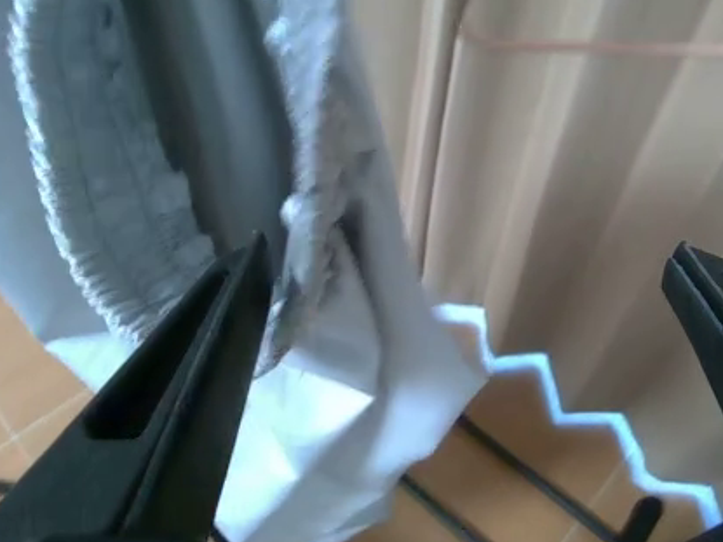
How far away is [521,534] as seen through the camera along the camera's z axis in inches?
37.30

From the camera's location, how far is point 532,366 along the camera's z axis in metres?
1.09

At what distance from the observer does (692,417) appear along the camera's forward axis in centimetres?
81.1

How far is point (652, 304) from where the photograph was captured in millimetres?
737

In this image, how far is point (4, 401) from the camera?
119.0 cm

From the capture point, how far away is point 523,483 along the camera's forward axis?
990 millimetres

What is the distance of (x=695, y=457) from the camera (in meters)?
0.87

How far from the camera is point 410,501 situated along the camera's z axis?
1.00 metres
